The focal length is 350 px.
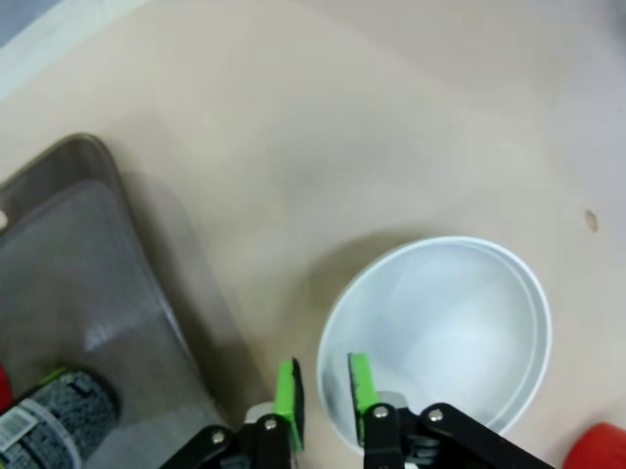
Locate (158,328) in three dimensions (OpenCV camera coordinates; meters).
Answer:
(-0.084, 0.049, 0.178)

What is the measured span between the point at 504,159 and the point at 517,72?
6.1 cm

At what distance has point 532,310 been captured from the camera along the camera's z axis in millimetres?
144

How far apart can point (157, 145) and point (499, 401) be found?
0.227 m

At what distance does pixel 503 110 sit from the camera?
0.589ft

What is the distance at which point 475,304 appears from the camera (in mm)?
181

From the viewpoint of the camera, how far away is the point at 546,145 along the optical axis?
0.181 metres

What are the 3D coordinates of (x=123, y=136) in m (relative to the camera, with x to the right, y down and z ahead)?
(-0.105, -0.058, 0.173)

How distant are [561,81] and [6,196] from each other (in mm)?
359

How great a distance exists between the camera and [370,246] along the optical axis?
0.596ft

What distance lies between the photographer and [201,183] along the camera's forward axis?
176mm

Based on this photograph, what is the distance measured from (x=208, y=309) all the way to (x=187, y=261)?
0.028 metres

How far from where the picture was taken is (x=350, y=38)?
0.174 metres

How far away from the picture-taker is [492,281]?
0.170 meters

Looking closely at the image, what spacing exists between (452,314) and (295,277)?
0.293 ft

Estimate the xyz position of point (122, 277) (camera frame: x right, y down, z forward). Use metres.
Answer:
(-0.105, 0.020, 0.176)

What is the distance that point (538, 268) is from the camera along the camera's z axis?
18.6cm

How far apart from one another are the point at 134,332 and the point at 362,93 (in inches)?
7.15
